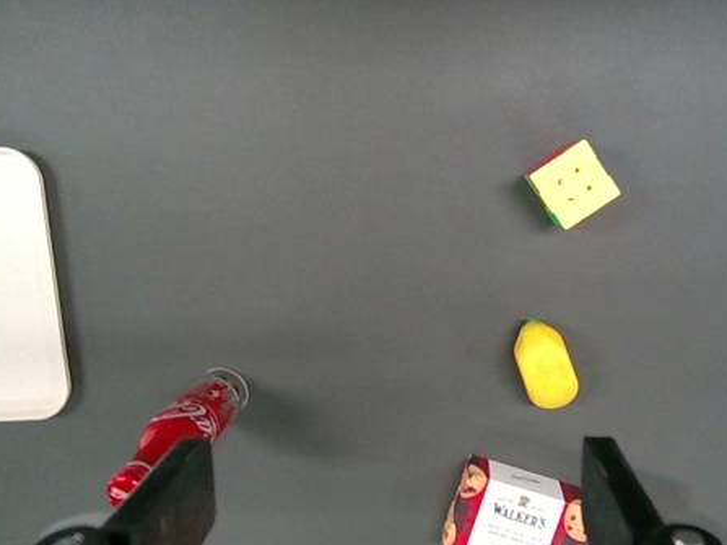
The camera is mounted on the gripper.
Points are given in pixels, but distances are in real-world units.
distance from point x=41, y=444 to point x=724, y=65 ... 74.3 cm
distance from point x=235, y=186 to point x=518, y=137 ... 26.3 cm
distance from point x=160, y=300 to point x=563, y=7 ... 45.9 cm
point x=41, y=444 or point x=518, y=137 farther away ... Point x=41, y=444
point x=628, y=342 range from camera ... 57.4 cm
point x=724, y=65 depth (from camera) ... 51.4 cm
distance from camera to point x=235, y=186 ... 58.9 cm
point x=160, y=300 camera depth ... 62.0 cm
